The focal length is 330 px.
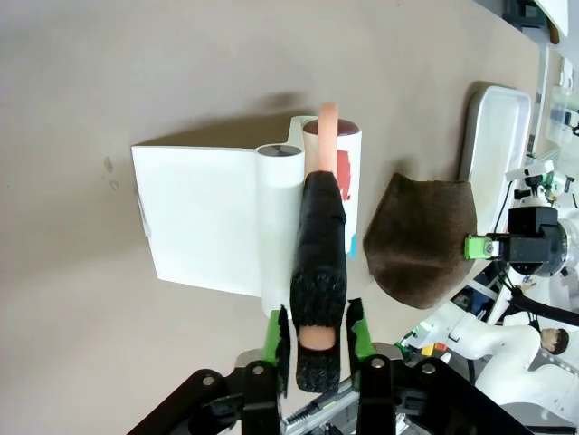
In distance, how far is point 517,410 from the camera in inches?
92.18

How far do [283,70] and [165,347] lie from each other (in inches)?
9.88

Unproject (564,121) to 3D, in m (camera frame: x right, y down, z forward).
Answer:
(1.582, -0.665, 1.374)

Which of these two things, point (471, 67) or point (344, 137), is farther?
point (471, 67)

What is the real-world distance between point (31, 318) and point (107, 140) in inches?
5.58

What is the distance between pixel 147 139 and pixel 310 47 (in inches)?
5.58

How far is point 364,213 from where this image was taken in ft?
1.158

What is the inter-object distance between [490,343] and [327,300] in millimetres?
831

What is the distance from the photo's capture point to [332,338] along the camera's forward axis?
119 mm

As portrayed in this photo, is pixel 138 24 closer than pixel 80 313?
Yes

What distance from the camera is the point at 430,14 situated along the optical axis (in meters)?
0.286

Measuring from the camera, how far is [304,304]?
0.114m

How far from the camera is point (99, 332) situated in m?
0.218

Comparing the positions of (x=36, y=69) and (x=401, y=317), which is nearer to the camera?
(x=36, y=69)

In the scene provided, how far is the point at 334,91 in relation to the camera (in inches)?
10.23

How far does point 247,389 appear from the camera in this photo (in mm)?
88

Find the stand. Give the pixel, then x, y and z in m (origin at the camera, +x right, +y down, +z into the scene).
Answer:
(204, 218), at (-0.057, -0.010, 0.195)

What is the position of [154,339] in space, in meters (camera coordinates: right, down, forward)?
(-0.122, 0.089, 0.253)
